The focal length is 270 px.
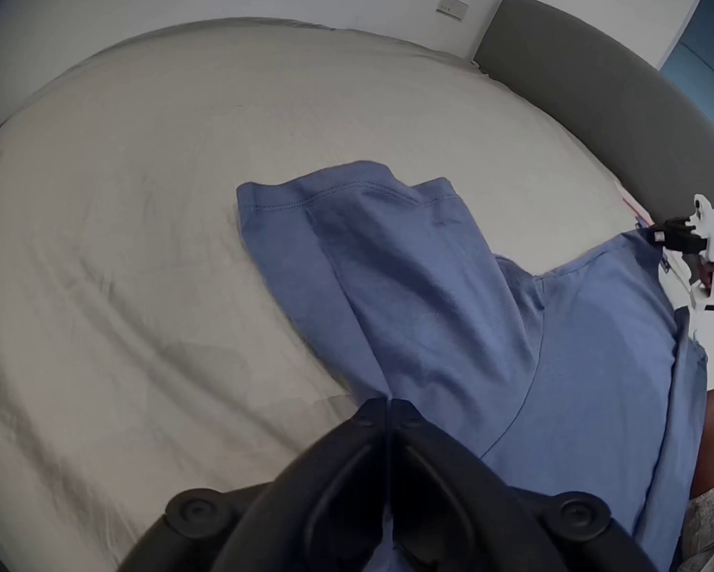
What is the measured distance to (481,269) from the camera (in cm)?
17.3

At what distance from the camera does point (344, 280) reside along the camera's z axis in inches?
6.01

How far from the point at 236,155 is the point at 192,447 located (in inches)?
8.01

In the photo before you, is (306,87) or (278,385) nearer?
(278,385)

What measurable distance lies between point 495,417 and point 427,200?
0.510 ft

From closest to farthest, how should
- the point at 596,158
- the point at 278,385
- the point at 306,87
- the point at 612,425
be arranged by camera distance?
1. the point at 278,385
2. the point at 612,425
3. the point at 306,87
4. the point at 596,158

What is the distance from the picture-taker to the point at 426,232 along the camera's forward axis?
0.567 ft

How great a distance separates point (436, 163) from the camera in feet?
0.834

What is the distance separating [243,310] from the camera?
5.24 inches

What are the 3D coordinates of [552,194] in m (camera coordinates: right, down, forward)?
(0.280, -0.135, 0.309)

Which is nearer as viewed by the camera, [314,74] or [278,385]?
[278,385]

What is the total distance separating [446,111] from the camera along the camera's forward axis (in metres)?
0.366

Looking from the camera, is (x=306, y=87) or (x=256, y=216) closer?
(x=256, y=216)

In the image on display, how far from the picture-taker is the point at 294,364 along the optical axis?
125 mm

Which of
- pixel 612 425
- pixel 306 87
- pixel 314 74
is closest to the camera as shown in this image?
pixel 612 425

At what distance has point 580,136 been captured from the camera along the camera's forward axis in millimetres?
727

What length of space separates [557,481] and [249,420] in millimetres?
185

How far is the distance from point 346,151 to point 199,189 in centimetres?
13.0

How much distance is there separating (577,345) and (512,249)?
10.3cm

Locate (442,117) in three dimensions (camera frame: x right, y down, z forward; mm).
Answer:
(123, -256, 344)

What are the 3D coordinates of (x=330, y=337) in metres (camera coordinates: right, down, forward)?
(-0.013, 0.025, 0.133)

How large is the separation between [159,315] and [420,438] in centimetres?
13.5

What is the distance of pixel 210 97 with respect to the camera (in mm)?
247
